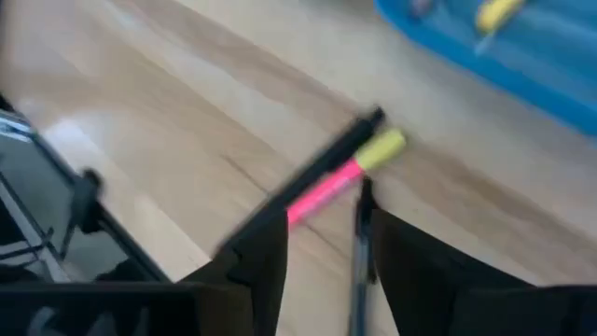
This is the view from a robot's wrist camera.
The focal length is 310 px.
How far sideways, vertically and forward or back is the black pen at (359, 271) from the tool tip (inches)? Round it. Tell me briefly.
About 1 inch right, 2 inches down and 1 inch forward.
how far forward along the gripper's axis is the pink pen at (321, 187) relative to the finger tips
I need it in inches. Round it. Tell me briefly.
Roughly 2 inches ahead of the tips.
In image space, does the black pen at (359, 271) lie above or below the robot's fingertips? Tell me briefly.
The black pen at (359, 271) appears below the robot's fingertips in the photo.
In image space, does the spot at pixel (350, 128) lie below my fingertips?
No.
